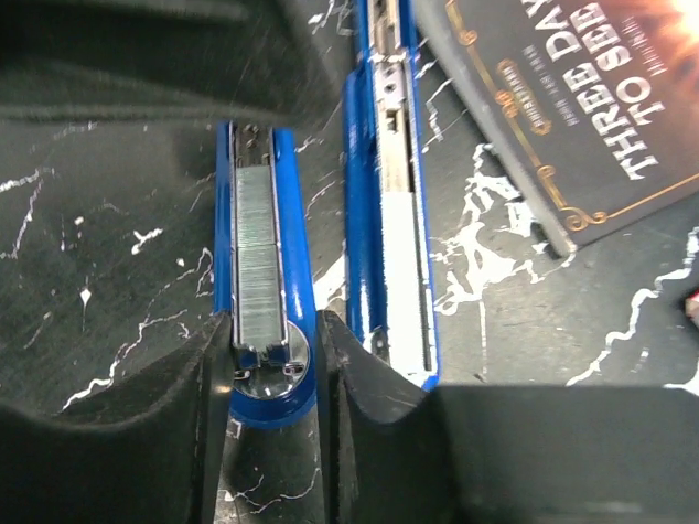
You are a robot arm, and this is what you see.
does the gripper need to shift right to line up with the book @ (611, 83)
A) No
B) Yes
B
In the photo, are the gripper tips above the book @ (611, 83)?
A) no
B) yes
A
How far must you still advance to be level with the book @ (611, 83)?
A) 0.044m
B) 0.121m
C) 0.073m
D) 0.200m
B
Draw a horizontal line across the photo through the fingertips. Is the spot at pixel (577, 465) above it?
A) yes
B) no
B
